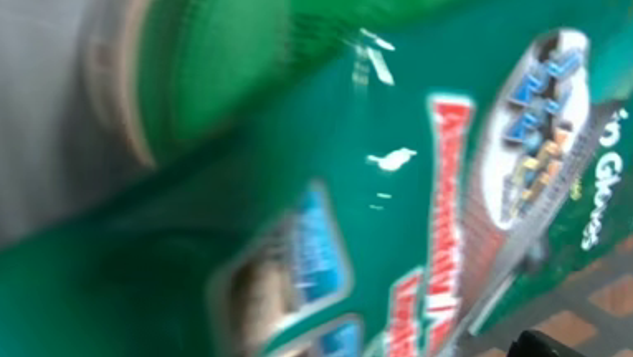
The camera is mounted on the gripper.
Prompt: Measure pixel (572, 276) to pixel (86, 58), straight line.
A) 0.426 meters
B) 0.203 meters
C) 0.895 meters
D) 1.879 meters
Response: B)

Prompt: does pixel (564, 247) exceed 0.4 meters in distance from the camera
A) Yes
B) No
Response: B)

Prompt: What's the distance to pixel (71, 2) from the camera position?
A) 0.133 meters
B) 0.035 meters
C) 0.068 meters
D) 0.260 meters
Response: A)

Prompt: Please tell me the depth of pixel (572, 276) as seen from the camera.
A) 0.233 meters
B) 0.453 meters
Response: A)

